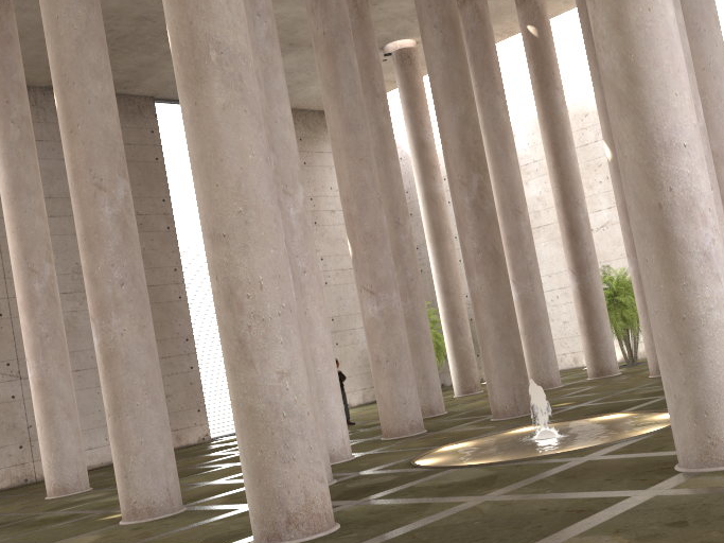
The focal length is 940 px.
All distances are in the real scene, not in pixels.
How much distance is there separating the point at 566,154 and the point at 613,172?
3098 millimetres

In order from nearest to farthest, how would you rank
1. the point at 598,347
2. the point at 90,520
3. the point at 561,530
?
1. the point at 561,530
2. the point at 90,520
3. the point at 598,347

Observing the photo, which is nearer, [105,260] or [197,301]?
[105,260]

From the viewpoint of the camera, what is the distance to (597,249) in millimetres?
29013

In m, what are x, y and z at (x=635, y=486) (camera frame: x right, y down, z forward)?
(2.46, 1.93, 8.31)

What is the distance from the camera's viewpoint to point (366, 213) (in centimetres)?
1779

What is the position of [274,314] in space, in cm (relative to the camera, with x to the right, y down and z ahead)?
(-84, 41, 905)

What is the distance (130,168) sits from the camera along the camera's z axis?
27.9 m

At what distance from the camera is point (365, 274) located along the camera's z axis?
17.7 meters

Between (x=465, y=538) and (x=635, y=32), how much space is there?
15.9ft

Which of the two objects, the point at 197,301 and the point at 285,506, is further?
the point at 197,301

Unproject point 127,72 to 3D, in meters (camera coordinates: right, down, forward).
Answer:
(-6.45, -5.49, 26.49)

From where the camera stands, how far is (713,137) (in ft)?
50.4

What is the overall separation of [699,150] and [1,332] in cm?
2016

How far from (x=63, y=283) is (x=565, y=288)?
15.2m

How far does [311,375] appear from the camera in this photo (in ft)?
41.7

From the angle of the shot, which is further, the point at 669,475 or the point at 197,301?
the point at 197,301

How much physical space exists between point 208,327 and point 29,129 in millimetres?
10818

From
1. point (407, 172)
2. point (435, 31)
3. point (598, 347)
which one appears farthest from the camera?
point (407, 172)

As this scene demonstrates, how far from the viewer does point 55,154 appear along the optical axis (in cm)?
2639

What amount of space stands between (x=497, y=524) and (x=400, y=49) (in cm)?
2163

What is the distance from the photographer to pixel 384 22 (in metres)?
25.9

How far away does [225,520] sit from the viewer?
439 inches
